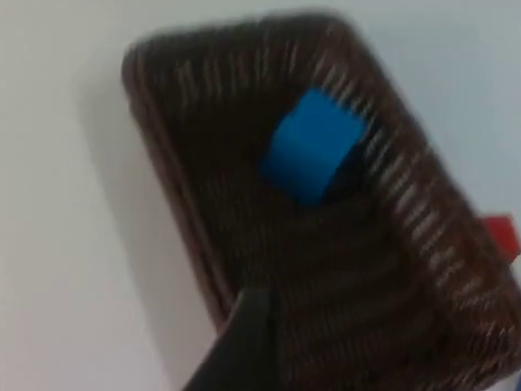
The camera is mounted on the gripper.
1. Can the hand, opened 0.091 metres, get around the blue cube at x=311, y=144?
yes
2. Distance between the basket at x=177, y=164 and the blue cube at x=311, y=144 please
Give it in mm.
roughly 93 millimetres
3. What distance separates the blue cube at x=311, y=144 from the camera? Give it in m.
roughly 0.457 metres
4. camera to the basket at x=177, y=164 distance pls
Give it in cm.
roughly 42.3 centimetres
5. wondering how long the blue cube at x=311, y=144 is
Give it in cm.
roughly 7.2 centimetres
